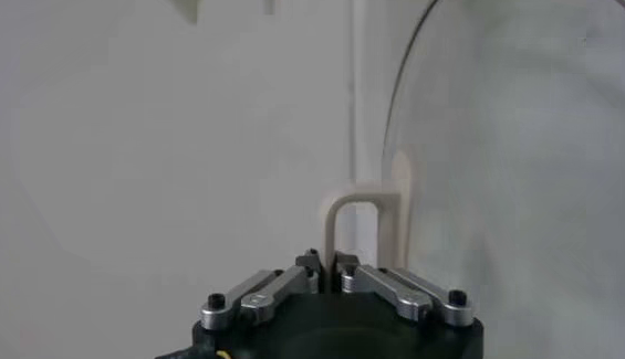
**Quick one: the spot at column 90, row 34 or the spot at column 543, row 111, which is farther out from the camera?**
Of the spot at column 543, row 111 and the spot at column 90, row 34, the more remote from the camera is the spot at column 90, row 34.

**Quick one: the spot at column 241, row 201 or the spot at column 445, row 122, which is farther out from the camera?**
Of the spot at column 445, row 122 and the spot at column 241, row 201, the more remote from the camera is the spot at column 241, row 201.

**Quick one: the spot at column 59, row 140 or the spot at column 412, row 136, which is farther out from the camera?**
Of the spot at column 412, row 136 and the spot at column 59, row 140, the more remote from the camera is the spot at column 59, row 140.

**Estimate the distance between the camera and the spot at column 254, row 31.**
The estimated depth of the spot at column 254, row 31 from the camera is 52.3 cm.

**Straight-line distance, the spot at column 445, row 122 to the spot at column 254, row 31?**
A string stretched from the spot at column 445, row 122 to the spot at column 254, row 31 would measure 35.1 cm.

